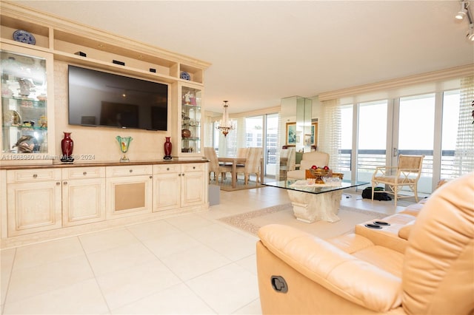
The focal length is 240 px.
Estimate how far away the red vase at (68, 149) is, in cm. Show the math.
Edge pixels: (67, 132), (67, 162)
Real span ≈ 37.3 cm
Span in pixels = 162 − 132 = 30 px
Depth = focal length × real span ÷ span in pixels = 240 × 37.3 ÷ 30 = 298.4 cm
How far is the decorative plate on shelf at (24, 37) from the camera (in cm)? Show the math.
Edge pixels: (12, 34), (35, 39)
Real span ≈ 26.6 cm
Span in pixels = √((35 − 12)² + (39 − 34)²) = 24 px
Depth = focal length × real span ÷ span in pixels = 240 × 26.6 ÷ 24 = 266.0 cm
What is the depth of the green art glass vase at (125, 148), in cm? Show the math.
Edge pixels: (124, 136), (122, 161)
Real span ≈ 36.3 cm
Span in pixels = √((124 − 122)² + (161 − 136)²) = 25 px
Depth = focal length × real span ÷ span in pixels = 240 × 36.3 ÷ 25 = 348.5 cm
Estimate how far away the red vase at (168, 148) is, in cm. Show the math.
Edge pixels: (167, 136), (167, 160)
Real span ≈ 37.9 cm
Span in pixels = 160 − 136 = 24 px
Depth = focal length × real span ÷ span in pixels = 240 × 37.9 ÷ 24 = 379.0 cm
